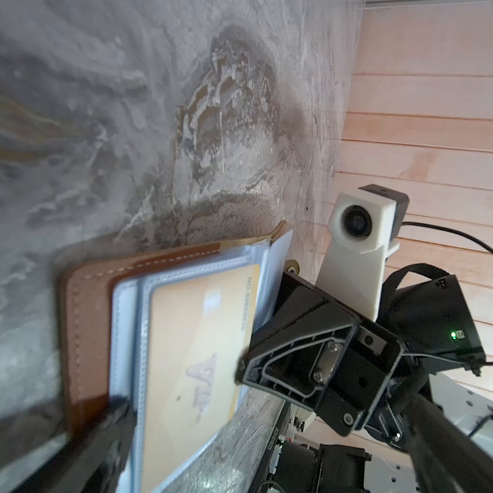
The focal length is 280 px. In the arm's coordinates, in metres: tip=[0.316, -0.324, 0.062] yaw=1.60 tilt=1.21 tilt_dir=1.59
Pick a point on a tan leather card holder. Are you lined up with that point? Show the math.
Tan leather card holder: pixel (87, 332)
Spot straight below the gripper: (172, 380)
Error right in the image: about -0.018 m
Error up in the image: about 0.036 m
Image right, in the arm's axes = (cos(yaw), sin(yaw)) = (cos(1.60), sin(1.60)) = (-0.029, 1.000)
Image up, in the arm's axes = (-sin(yaw), cos(yaw)) = (-1.000, -0.029)
Move = error right * image right + error up * image up = -0.018 * (-0.029, 1.000) + 0.036 * (-1.000, -0.029) = (-0.035, -0.019) m
Goal = tip + move = (0.316, -0.324) + (-0.035, -0.019) = (0.281, -0.343) m
Distance to move = sqrt((-0.035)^2 + (-0.019)^2) = 0.040 m
Lined up (within 0.02 m)? 0.040 >= 0.02, so no
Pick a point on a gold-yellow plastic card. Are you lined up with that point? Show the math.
Gold-yellow plastic card: pixel (194, 341)
Spot straight below the gripper: (172, 380)
Error right in the image: about 0.012 m
Error up in the image: about 0.009 m
Image right, in the arm's axes = (cos(yaw), sin(yaw)) = (cos(1.60), sin(1.60)) = (-0.029, 1.000)
Image up, in the arm's axes = (-sin(yaw), cos(yaw)) = (-1.000, -0.029)
Move = error right * image right + error up * image up = 0.012 * (-0.029, 1.000) + 0.009 * (-1.000, -0.029) = (-0.009, 0.012) m
Goal = tip + move = (0.316, -0.324) + (-0.009, 0.012) = (0.307, -0.312) m
Distance to move = sqrt((-0.009)^2 + 0.012^2) = 0.015 m
Lined up (within 0.02 m)? 0.015 < 0.02, so yes
